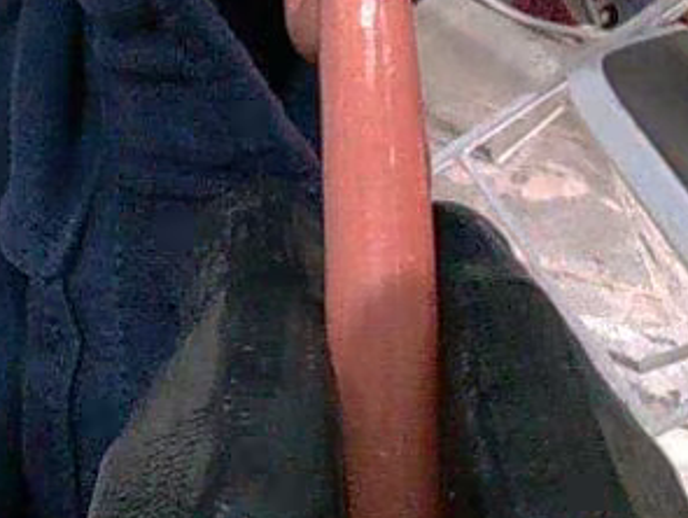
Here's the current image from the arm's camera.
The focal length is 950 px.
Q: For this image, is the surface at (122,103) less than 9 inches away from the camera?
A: Yep
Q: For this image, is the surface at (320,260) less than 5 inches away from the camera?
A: Yep
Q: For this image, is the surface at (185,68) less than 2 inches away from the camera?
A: Nope
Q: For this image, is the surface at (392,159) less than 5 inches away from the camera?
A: Yep
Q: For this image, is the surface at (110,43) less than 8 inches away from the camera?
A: Yep
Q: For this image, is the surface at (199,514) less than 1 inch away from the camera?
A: Nope
